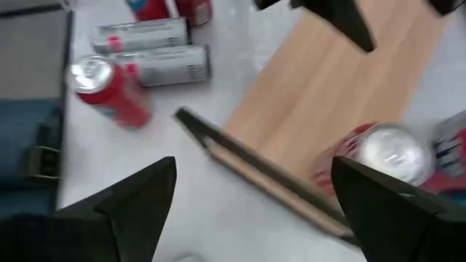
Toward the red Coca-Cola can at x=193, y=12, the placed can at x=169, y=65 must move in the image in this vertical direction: up.
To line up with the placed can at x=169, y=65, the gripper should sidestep left.
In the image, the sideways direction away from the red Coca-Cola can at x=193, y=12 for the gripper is right.
